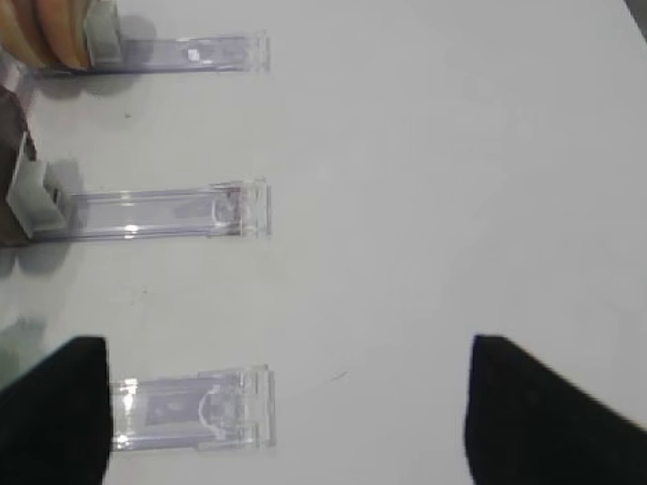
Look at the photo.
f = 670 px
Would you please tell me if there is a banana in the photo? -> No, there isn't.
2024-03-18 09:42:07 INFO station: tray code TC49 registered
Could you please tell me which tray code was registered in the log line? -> The registered tray code was TC49.
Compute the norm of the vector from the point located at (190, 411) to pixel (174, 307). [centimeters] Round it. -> About 6 cm.
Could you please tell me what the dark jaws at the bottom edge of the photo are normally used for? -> They are normally used for gripping and picking up objects.
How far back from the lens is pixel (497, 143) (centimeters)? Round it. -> About 44 cm.
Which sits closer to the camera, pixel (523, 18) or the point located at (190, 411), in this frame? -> The point located at (190, 411).
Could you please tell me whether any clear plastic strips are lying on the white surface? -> Yes, there are.
